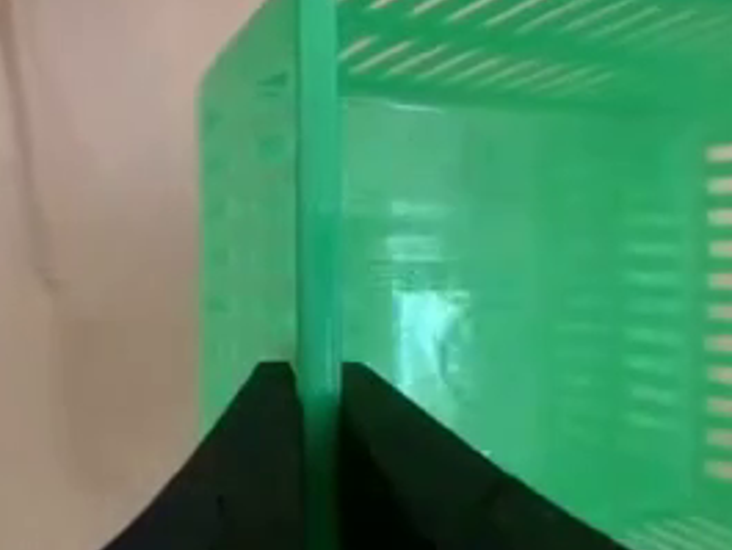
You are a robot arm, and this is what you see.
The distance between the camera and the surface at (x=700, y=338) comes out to 21.6 cm.
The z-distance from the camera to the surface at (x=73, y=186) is 23.3 cm.
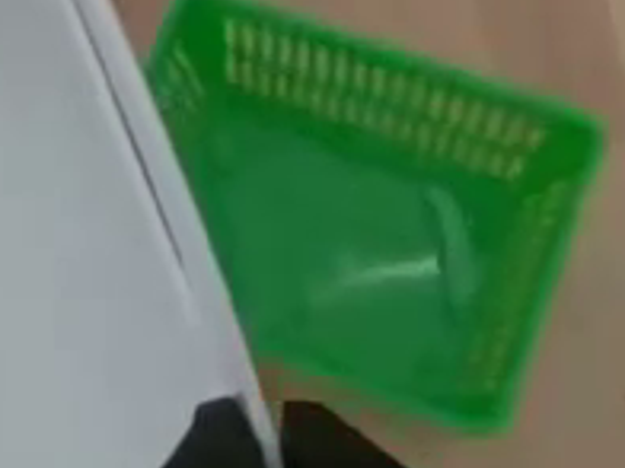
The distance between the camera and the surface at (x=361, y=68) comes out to 36.6 cm.
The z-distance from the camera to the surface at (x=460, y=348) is 38.2 cm.
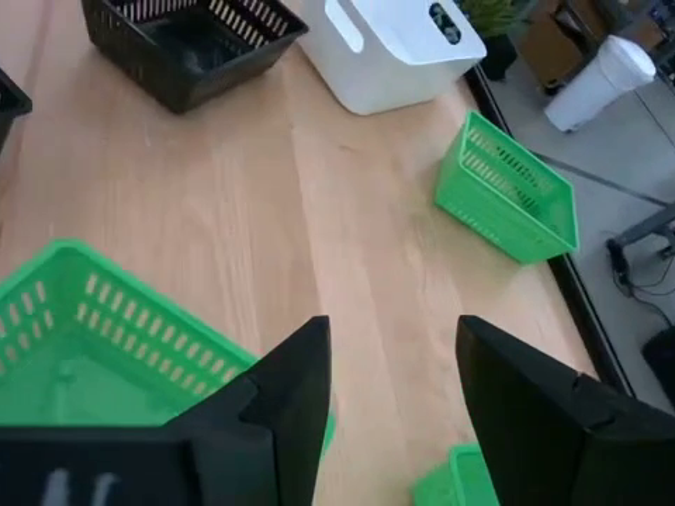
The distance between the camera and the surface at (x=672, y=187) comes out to 350.3 cm.
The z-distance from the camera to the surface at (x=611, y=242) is 248.0 cm.
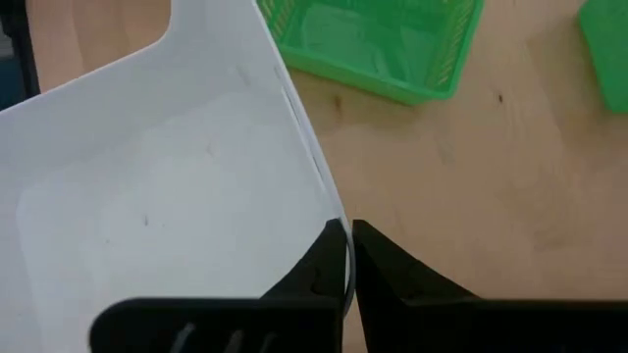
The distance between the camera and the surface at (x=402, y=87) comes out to 21.1 cm.
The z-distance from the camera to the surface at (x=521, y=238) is 23.7 cm.
